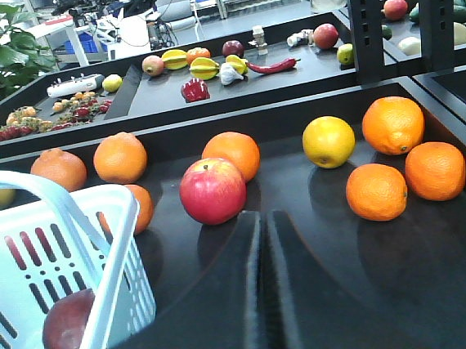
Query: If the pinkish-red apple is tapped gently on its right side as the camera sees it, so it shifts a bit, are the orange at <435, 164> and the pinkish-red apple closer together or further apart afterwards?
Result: further apart
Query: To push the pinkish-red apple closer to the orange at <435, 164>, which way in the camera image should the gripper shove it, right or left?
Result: right
